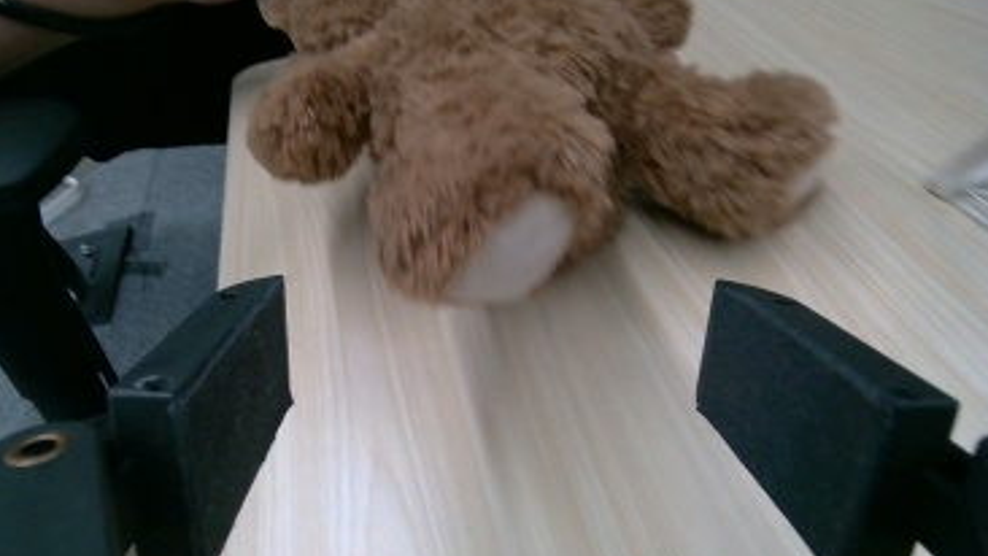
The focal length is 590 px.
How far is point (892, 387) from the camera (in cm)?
6.2
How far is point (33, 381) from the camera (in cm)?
47.0
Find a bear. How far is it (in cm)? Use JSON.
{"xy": [514, 93], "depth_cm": 20.5}
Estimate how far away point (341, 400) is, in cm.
24.6
